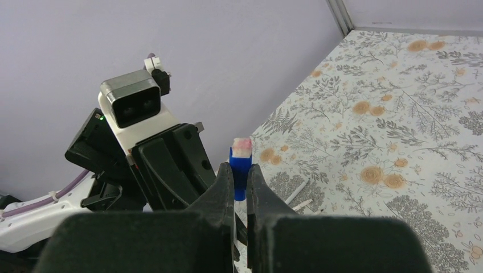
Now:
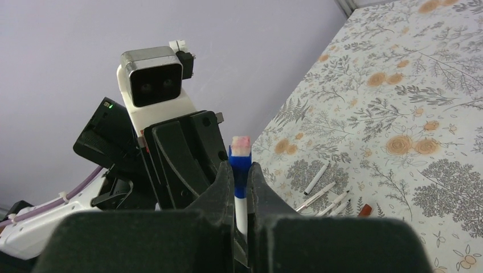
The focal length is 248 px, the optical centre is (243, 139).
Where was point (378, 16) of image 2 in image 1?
[371, 43]
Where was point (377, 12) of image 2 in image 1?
[371, 39]
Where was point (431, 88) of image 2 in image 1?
[406, 127]
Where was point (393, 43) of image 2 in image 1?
[381, 75]
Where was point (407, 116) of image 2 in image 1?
[382, 150]
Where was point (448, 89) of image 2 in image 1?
[420, 132]
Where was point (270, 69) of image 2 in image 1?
[265, 77]
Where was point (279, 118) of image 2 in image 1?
[267, 126]
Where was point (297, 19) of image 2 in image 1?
[296, 31]
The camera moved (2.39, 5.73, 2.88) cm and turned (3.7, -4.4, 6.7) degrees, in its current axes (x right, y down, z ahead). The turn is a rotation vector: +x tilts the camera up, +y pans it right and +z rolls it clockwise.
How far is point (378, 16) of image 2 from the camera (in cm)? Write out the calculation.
In image 1: (371, 43)
Lens distortion: small
With the camera's turn undone = (371, 43) rotated by (-3.7, 4.4, -6.7) degrees = (381, 42)
Disparity in y = 42 - 16 = 26 px
Pixels from centre = 42 - 139 = -97 px
Depth = (focal length × move down - pixels from centre × move ahead) / disparity = (248 × 5.73 - (-97) × 2.88) / 26 = (1421.04 - (-279.36)) / 26 = 1700.4 / 26 = 65.4 cm
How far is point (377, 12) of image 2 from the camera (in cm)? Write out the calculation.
In image 1: (371, 39)
Lens distortion: small
With the camera's turn undone = (371, 39) rotated by (-3.7, 4.4, -6.7) degrees = (380, 38)
Disparity in y = 38 - 12 = 26 px
Pixels from centre = 38 - 139 = -101 px
Depth = (focal length × move down - pixels from centre × move ahead) / disparity = (248 × 5.73 - (-101) × 2.88) / 26 = (1421.04 - (-290.88)) / 26 = 1711.92 / 26 = 65.8 cm
